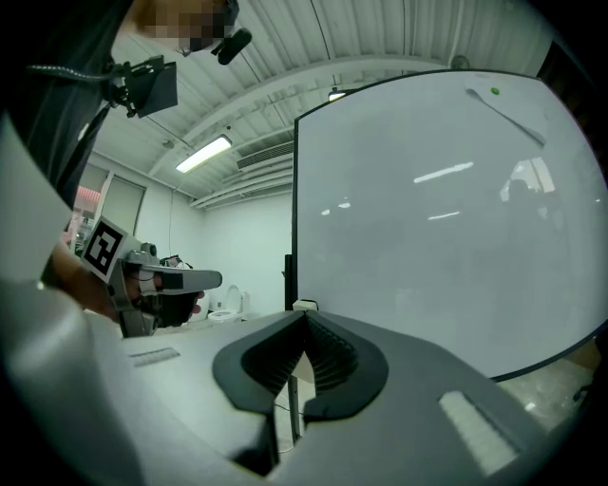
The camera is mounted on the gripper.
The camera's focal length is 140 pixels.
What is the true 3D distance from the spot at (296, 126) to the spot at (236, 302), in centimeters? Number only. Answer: 235.2
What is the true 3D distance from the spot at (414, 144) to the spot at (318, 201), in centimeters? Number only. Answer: 28.7
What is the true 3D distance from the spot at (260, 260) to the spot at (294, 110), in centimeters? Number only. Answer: 233.2
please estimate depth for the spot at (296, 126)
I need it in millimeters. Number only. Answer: 492
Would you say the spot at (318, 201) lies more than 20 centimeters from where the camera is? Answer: yes
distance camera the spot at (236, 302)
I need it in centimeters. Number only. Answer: 202.9
